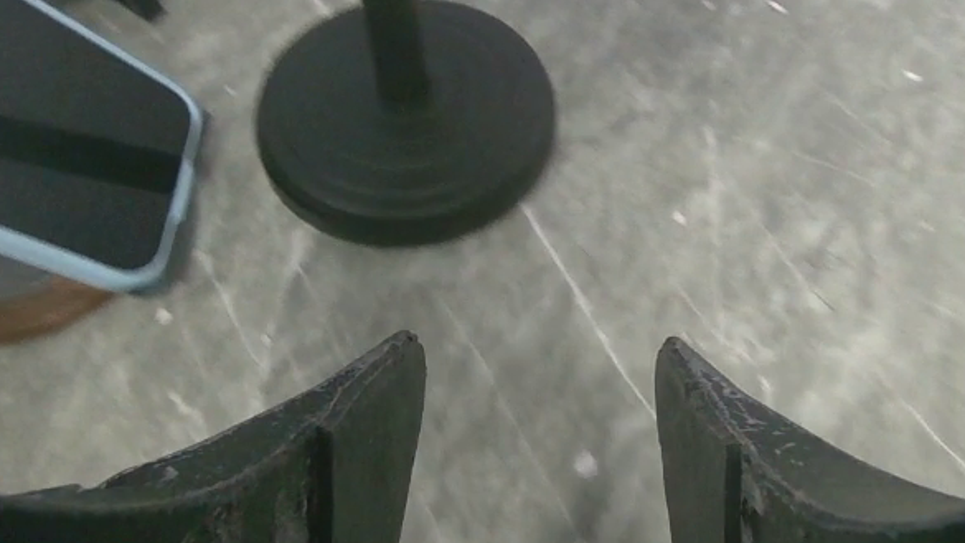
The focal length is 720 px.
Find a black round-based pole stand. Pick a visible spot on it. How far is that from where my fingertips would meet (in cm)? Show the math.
Where the fingertips would meet: pixel (539, 352), depth ≈ 14.9 cm
Black round-based pole stand: pixel (408, 103), depth ≈ 26.0 cm
Forward = object depth - fingertip depth = 26.0 - 14.9 = 11.1 cm
Right of the fingertips ≈ -5.3 cm
Down from the fingertips ≈ -7.8 cm
Total distance = √(forward² + right² + down²) = √(11.1² + (-5.3)² + (-7.8)²) = 14.6 cm
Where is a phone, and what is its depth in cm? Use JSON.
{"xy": [33, 132], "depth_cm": 19.9}
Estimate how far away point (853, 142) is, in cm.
28.7
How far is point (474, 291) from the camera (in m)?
0.244
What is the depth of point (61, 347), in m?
0.224
